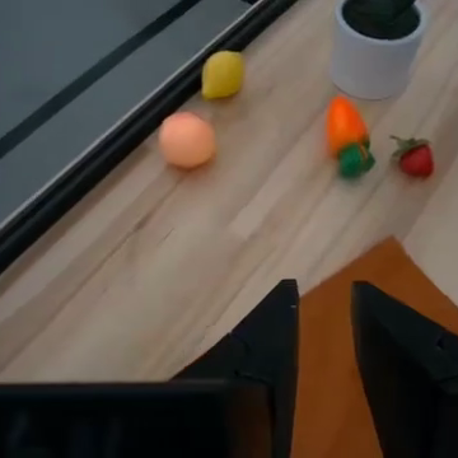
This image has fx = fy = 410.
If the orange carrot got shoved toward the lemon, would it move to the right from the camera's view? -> No.
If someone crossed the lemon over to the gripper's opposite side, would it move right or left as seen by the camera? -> Right.
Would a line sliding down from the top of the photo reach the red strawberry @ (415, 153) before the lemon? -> No.
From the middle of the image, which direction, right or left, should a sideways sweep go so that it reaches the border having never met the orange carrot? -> Left.
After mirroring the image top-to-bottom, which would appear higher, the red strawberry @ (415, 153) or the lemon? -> The red strawberry.
